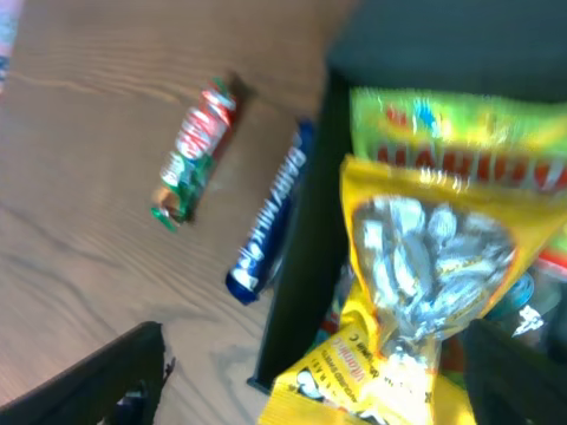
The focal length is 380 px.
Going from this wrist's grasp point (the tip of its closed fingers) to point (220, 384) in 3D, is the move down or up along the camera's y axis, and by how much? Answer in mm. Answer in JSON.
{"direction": "down", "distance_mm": 110}

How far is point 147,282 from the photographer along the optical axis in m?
0.39

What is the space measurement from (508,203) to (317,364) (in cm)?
12.2

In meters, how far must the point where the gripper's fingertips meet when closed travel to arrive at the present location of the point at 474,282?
0.11

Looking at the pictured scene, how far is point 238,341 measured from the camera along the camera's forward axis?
0.32m

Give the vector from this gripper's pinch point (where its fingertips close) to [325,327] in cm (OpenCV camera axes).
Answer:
(2.2, 4.1, 15.6)

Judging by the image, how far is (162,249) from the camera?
0.38m

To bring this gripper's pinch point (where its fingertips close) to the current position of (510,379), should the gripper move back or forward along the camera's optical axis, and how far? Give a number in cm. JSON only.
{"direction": "back", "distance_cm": 2.4}

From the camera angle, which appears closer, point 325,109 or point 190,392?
point 325,109

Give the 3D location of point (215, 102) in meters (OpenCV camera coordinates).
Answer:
(-0.057, -0.094, 0.329)

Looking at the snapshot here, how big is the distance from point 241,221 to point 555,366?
278 mm

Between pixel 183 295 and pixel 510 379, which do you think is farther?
pixel 183 295

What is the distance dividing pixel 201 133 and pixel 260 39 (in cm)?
9.9

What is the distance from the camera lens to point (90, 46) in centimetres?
50.5

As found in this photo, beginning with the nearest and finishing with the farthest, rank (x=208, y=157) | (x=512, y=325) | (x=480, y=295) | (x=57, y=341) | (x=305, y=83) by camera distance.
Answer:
(x=480, y=295) < (x=512, y=325) < (x=305, y=83) < (x=208, y=157) < (x=57, y=341)

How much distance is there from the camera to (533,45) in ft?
0.49

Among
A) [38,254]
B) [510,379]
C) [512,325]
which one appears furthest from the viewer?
[38,254]

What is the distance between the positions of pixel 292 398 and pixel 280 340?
3.3cm

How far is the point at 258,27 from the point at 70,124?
311 millimetres

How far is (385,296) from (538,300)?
0.08 meters

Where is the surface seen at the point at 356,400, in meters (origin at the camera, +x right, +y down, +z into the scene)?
(0.035, 0.089, 0.179)

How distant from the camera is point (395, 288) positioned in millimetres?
181

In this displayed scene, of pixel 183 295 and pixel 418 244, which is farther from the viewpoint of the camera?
pixel 183 295

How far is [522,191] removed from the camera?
7.34 inches

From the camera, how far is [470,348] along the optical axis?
8.8cm

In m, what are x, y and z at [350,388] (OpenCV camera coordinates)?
(0.032, 0.084, 0.181)

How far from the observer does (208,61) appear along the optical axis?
37.4 cm
